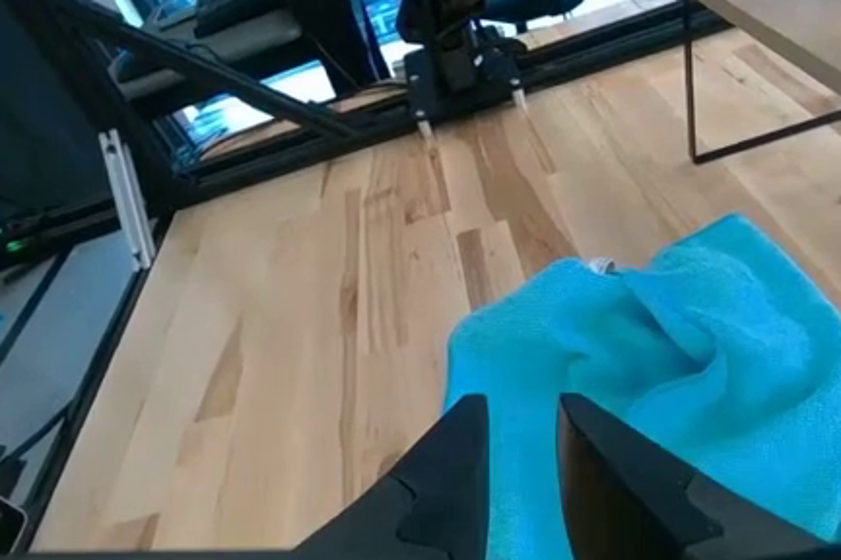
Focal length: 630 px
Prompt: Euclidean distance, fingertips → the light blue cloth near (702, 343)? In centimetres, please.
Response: ~24cm.

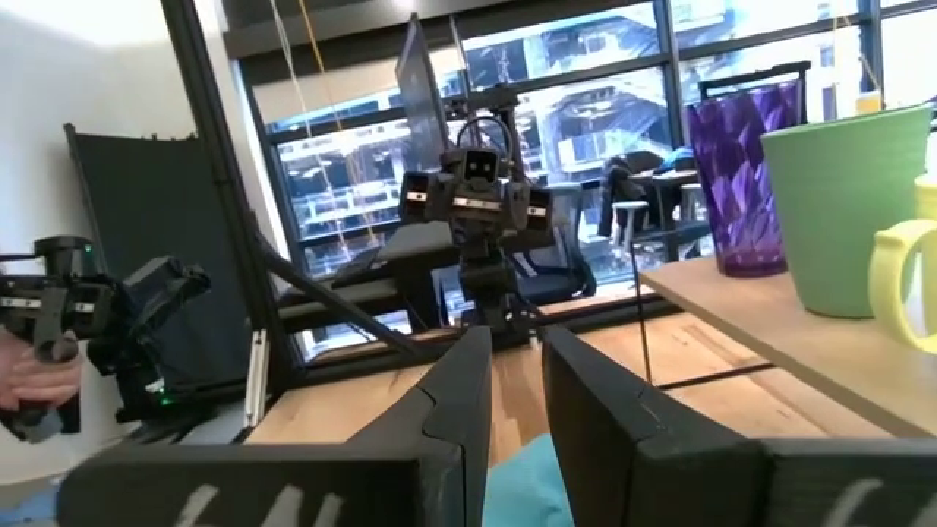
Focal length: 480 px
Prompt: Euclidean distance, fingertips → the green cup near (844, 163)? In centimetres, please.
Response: ~26cm.

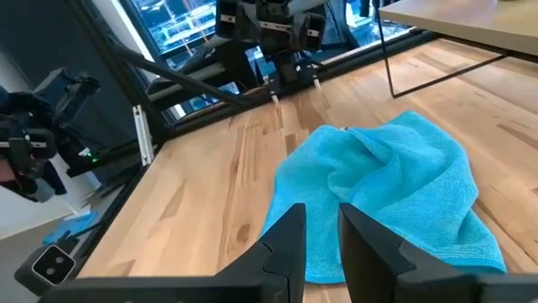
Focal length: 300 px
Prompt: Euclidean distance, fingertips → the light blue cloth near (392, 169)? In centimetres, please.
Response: ~21cm.

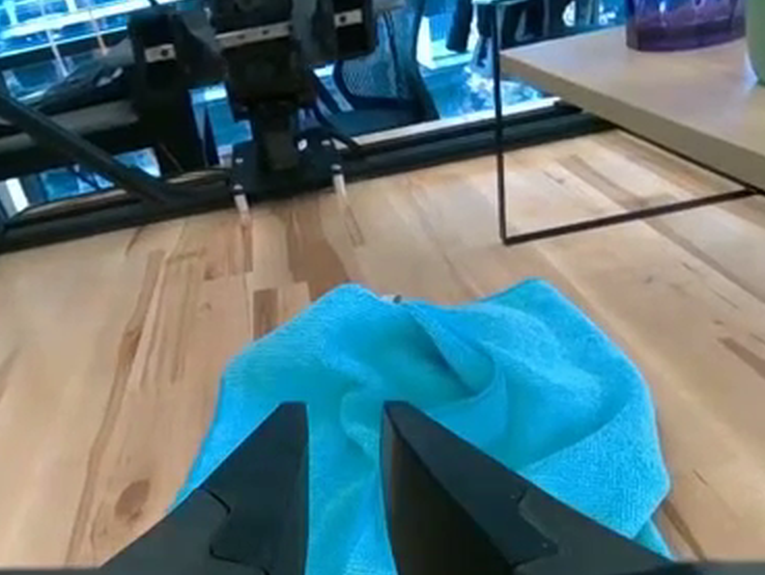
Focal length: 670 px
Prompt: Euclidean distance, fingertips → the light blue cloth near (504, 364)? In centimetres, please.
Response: ~23cm.

